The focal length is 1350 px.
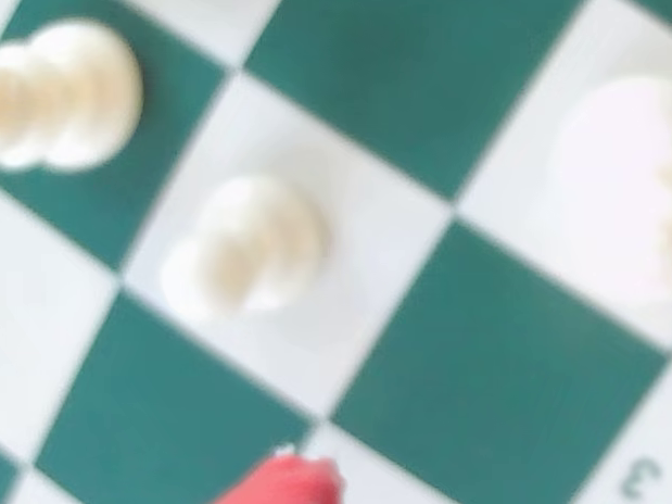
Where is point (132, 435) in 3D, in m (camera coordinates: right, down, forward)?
(-0.033, 0.029, 0.205)

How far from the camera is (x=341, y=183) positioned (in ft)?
0.624

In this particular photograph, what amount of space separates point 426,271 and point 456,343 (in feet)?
0.037

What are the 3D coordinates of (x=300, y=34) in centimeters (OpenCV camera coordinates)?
(-0.6, -3.1, 18.8)

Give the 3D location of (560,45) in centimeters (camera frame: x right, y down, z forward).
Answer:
(3.0, -2.8, 18.0)

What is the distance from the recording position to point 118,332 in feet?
0.665

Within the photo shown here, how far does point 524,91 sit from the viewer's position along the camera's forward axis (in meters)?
0.182

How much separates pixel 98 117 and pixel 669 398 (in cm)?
9.1

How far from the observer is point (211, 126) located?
19.3cm

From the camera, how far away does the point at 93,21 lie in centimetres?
19.5

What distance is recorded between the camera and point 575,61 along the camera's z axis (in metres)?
0.180

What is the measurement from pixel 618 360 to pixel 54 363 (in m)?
0.087

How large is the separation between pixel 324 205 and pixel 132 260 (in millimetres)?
32

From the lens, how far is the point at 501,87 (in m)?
0.183

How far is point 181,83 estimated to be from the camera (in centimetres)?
19.3

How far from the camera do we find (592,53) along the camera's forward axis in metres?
0.179
